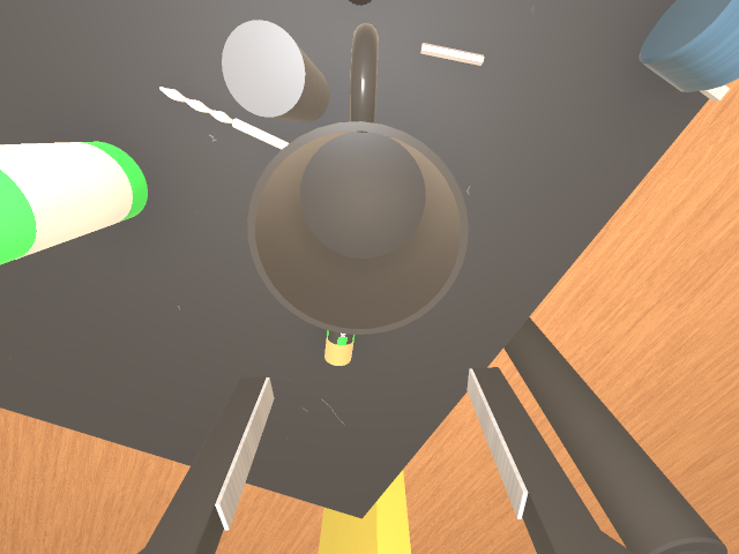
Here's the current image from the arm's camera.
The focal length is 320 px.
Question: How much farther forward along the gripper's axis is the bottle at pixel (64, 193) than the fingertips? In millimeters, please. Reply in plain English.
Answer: The along-axis distance from the fingertips to the bottle at pixel (64, 193) works out to 71 mm.

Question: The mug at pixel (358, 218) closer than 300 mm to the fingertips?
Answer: yes

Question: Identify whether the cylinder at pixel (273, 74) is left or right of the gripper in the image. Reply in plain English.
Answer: In the photo, the cylinder at pixel (273, 74) is found to the left of the gripper.

